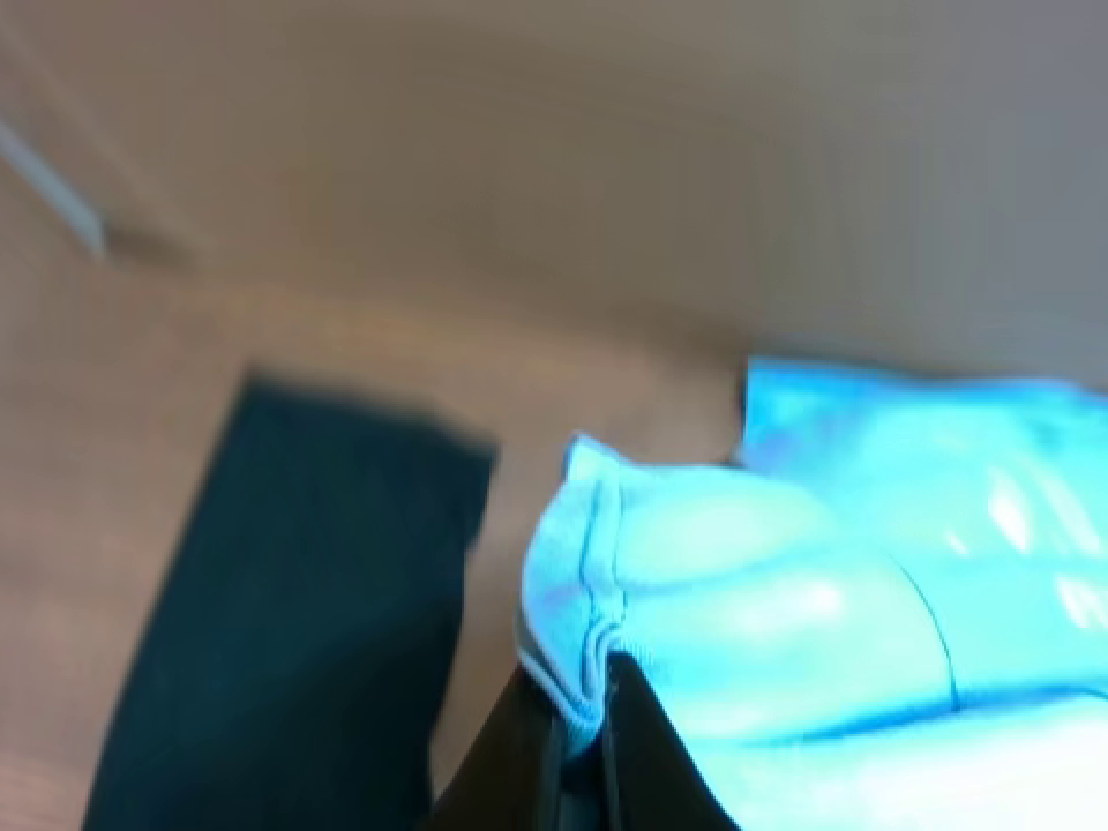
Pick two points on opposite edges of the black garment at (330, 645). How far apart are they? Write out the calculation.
Real span ≈ 19.8 cm
Endpoints: (160, 602), (446, 675)
Apparent span = sqrt((446 - 160)^2 + (675 - 602)^2) = 295 px
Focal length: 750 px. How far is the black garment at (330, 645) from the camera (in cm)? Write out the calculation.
Depth = focal length * real span / apparent span = 750 * 19.8 / 295 = 50.3 cm
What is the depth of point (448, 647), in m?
0.497
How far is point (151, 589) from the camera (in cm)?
50.6
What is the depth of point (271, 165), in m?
0.465
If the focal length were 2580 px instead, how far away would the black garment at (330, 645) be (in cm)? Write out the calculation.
Depth = focal length * real span / apparent span = 2580 * 19.8 / 295 = 173.2 cm
